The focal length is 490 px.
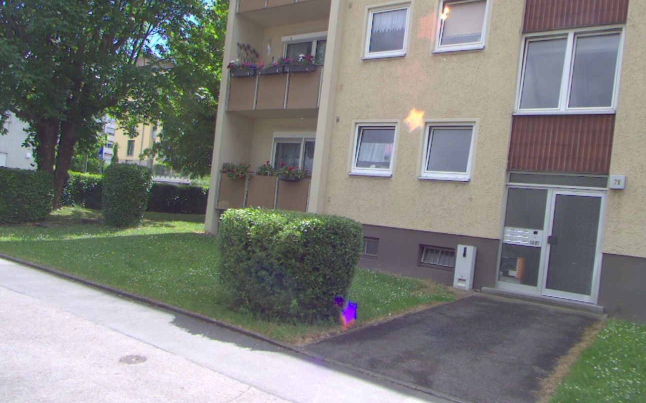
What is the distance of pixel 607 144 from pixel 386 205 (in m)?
4.76

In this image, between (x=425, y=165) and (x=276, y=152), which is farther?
(x=276, y=152)

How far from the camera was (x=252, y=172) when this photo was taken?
15.6m

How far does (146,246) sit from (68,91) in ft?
22.2

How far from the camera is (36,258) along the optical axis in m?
8.52

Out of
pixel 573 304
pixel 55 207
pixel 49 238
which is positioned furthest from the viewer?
pixel 55 207

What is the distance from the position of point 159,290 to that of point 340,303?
2542 mm

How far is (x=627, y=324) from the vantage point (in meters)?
7.66

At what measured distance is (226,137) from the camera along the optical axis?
1485cm

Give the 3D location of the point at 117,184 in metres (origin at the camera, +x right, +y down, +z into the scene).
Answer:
(-5.23, -0.40, 13.19)

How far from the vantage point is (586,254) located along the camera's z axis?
9022mm

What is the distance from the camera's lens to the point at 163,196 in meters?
25.6

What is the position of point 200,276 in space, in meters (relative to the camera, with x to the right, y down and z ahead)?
(-2.01, 1.20, 8.29)

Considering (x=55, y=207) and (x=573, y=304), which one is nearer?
(x=573, y=304)

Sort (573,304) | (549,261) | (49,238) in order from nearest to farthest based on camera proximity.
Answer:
(573,304), (549,261), (49,238)

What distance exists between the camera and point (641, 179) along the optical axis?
8440 mm

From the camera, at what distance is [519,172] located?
9901 mm

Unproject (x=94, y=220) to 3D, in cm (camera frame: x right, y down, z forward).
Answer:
(-676, 58, 1527)

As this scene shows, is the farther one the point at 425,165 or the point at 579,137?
the point at 425,165

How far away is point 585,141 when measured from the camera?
9160 mm

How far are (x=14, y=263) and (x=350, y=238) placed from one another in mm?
5935

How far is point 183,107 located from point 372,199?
1197 cm

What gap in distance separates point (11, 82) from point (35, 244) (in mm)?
5797
